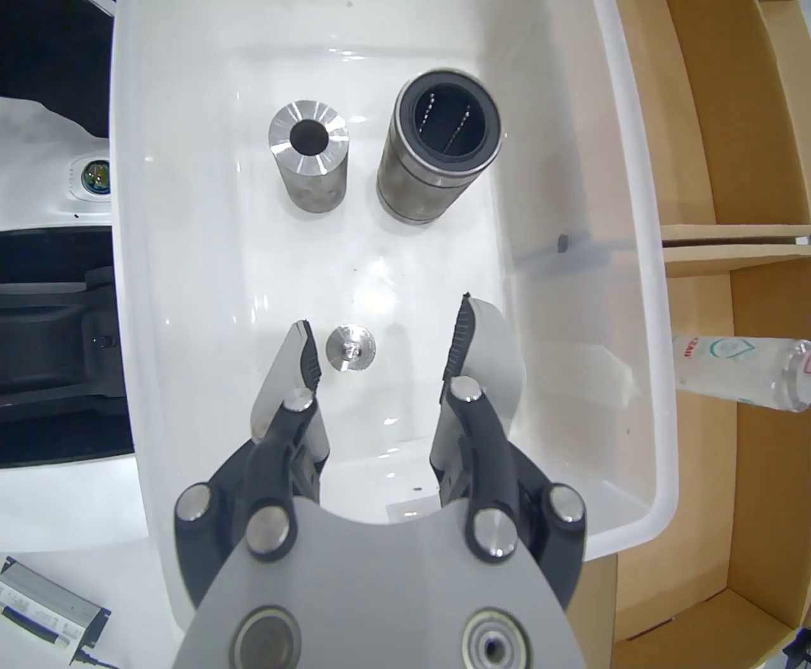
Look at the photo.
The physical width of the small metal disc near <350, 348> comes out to 0.031m.
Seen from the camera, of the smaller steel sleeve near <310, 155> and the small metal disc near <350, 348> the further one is the small metal disc.
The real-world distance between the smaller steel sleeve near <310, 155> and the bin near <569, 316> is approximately 0.159m.
